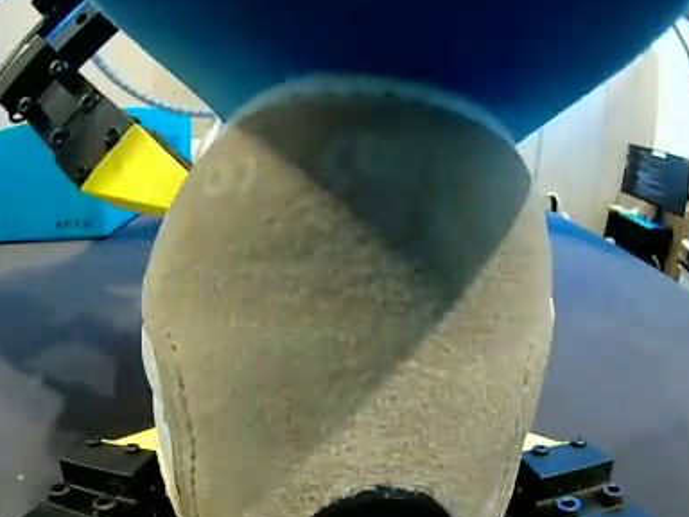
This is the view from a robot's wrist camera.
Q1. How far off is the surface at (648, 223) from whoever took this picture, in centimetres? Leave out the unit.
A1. 180.5

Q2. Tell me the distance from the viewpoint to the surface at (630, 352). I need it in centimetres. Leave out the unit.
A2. 19.6

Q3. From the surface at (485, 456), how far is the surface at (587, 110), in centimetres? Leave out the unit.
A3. 260.9

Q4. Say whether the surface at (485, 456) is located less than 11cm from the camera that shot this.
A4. Yes

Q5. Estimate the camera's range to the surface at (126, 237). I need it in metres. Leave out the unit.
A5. 0.353

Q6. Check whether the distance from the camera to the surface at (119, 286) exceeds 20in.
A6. No

